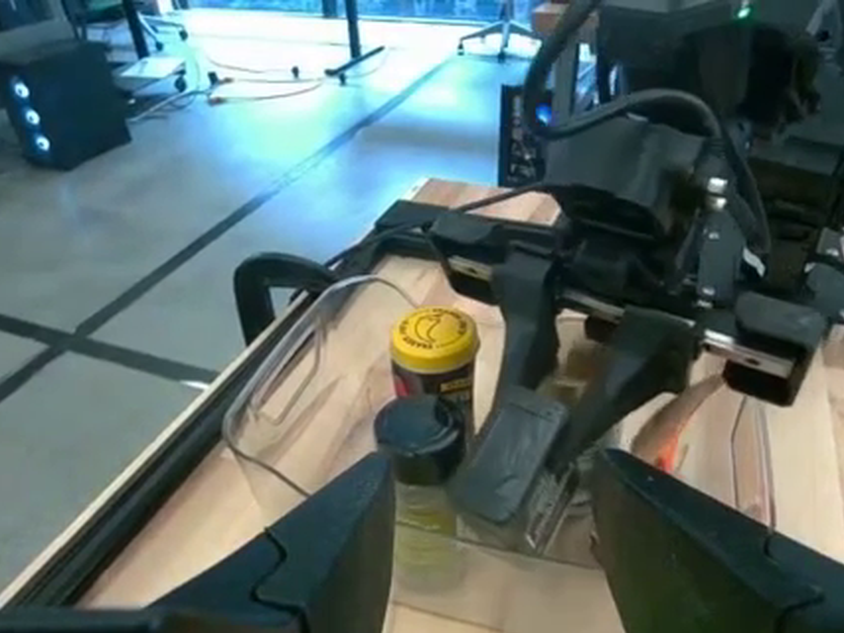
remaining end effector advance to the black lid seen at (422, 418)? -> approximately 18.4 centimeters
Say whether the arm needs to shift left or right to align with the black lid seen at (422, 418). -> left
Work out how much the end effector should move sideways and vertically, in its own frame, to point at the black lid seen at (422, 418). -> 2.2 centimeters to the left, then 7.5 centimeters down
